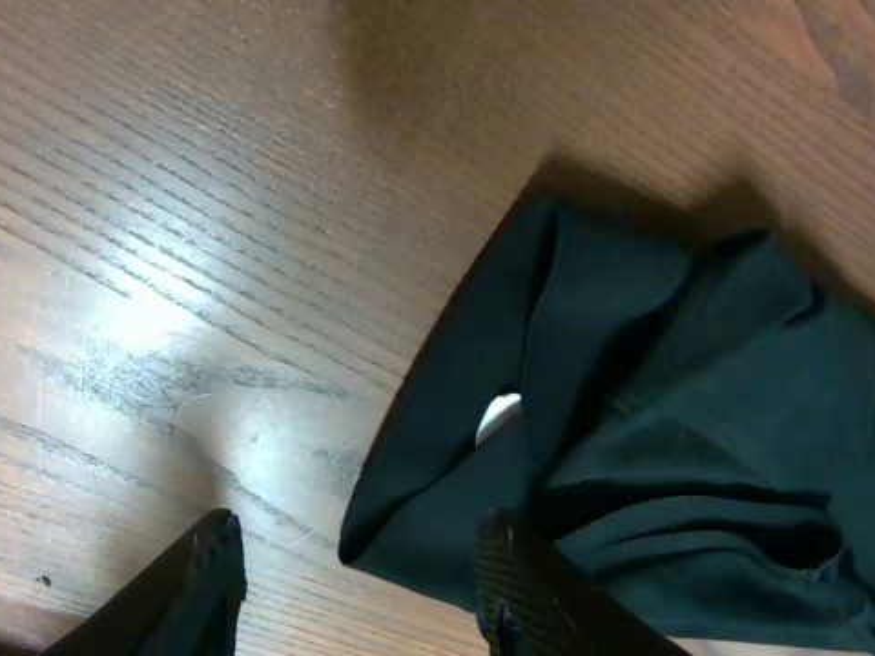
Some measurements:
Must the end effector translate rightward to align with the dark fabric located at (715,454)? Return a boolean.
True
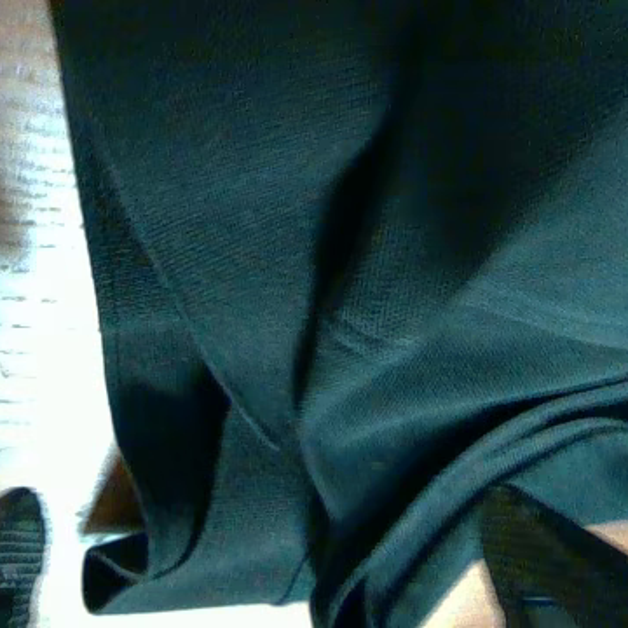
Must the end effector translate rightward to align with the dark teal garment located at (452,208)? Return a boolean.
True
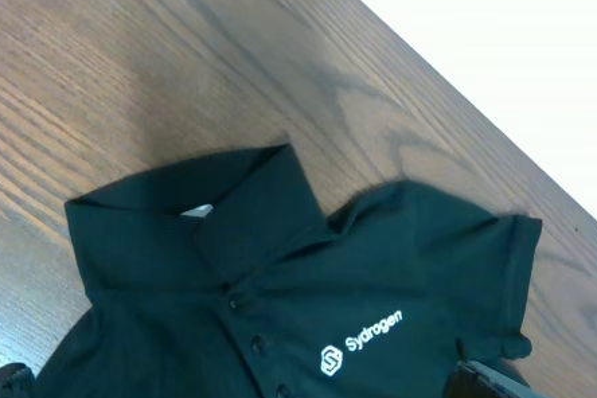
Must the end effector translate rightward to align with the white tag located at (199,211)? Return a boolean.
False
